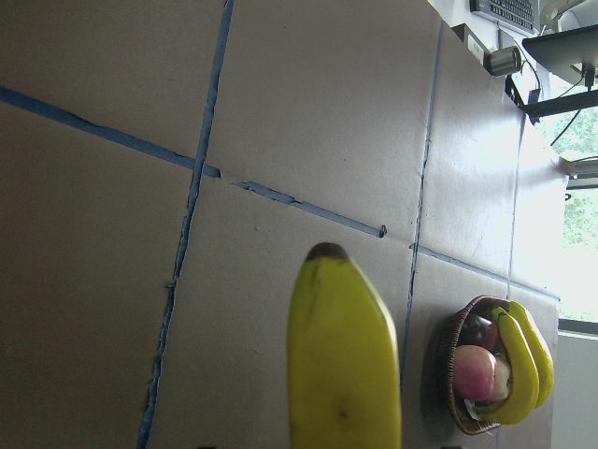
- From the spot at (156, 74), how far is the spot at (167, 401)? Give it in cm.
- 28.1 cm
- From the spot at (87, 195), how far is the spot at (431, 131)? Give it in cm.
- 54.7 cm
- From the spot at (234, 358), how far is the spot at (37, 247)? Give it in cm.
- 20.5 cm
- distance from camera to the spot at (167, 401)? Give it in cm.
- 37.5 cm
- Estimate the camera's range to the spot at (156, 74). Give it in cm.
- 37.1 cm
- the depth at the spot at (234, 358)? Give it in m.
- 0.426 m
